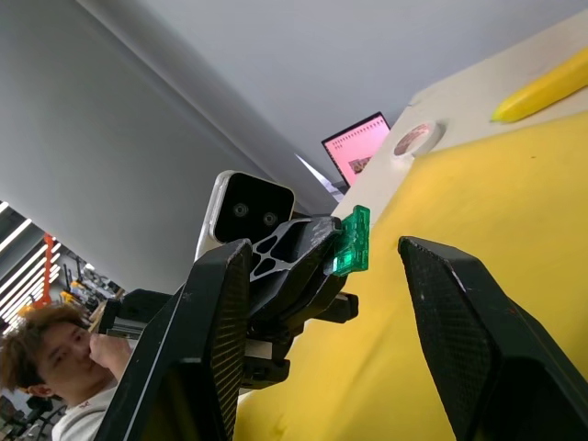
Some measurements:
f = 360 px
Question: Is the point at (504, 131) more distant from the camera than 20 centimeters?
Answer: yes

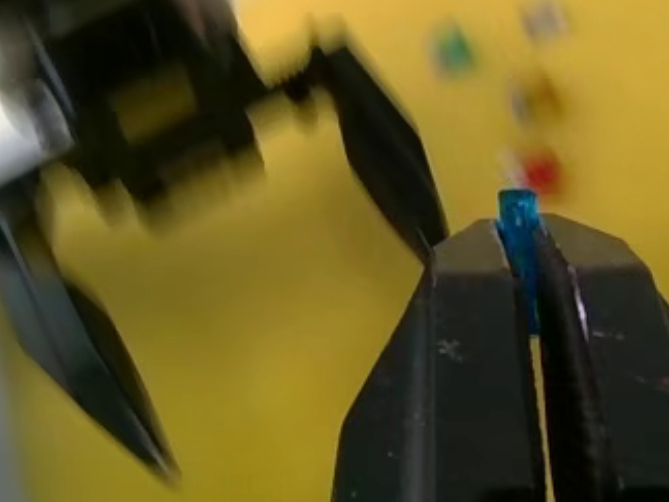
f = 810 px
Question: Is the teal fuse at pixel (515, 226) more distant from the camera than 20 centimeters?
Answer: no

